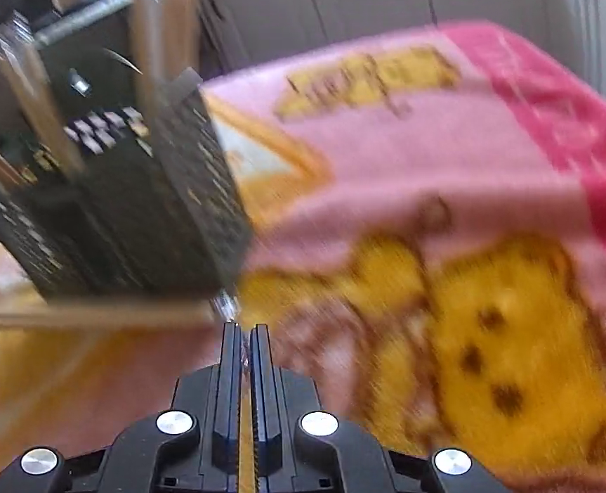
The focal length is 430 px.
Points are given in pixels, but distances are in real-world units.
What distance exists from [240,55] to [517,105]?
1.479 meters

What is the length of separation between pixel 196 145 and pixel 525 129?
25.7cm

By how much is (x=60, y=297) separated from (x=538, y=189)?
13.82 inches

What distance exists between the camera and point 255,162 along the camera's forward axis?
384 mm

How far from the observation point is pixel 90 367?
24.5cm

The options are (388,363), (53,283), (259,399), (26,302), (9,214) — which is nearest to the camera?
(259,399)

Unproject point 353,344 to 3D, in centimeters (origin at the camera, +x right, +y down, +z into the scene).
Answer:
(2.6, 4.9, 21.3)

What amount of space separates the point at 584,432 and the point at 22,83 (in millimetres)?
372

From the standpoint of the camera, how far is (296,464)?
0.071 metres

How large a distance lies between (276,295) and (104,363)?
0.118 metres

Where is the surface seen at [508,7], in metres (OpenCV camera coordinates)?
(0.719, -0.779, 1.169)

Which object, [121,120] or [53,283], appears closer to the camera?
[121,120]

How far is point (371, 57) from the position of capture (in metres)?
0.521

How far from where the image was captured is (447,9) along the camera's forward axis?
4.099ft

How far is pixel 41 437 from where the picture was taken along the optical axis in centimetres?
20.8

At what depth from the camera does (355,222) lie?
10.86 inches

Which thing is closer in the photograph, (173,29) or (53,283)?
(173,29)

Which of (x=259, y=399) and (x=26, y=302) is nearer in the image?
(x=259, y=399)

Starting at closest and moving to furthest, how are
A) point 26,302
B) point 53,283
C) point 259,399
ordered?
point 259,399 → point 53,283 → point 26,302

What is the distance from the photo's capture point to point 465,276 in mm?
223

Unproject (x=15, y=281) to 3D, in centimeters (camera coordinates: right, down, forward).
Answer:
(-27.7, 3.7, 35.2)

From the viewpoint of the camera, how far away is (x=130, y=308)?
272 mm

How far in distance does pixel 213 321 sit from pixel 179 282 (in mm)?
35
